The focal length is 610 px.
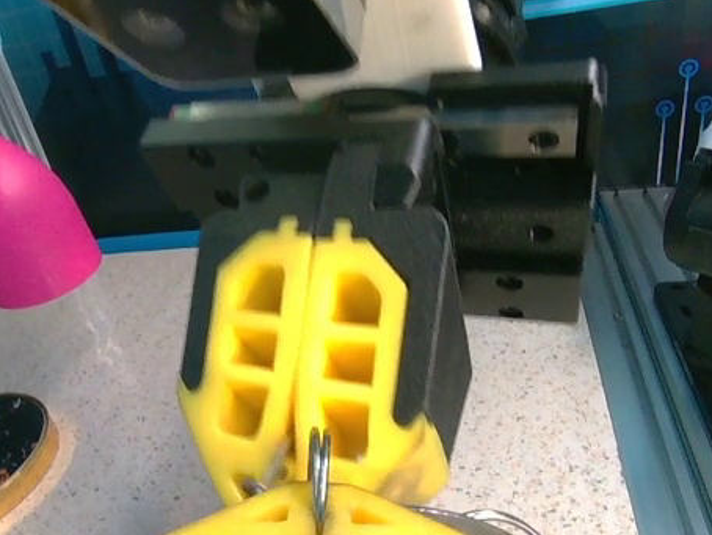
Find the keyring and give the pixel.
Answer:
[316, 462]

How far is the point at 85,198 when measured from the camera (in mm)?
846

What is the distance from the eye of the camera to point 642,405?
0.430 metres

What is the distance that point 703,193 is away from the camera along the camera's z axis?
0.377 metres

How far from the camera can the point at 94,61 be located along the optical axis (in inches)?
29.32

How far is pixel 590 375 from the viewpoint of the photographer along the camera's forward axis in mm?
454

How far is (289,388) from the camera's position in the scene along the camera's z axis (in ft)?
0.367

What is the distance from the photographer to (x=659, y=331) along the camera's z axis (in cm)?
48.9

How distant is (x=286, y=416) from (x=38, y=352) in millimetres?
592

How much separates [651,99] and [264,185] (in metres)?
0.640

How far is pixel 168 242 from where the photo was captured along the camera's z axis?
812 millimetres

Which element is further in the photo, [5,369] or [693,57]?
[693,57]

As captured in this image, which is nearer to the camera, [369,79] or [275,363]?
[275,363]

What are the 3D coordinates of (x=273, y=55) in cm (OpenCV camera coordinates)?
(-1.3, -3.4, 9.8)

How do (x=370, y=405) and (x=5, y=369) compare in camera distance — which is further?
(x=5, y=369)

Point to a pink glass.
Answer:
(16, 226)

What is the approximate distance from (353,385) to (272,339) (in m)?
0.019

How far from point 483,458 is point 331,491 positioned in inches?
13.38

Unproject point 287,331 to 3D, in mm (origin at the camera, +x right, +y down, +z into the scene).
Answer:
(-13, 12, 114)
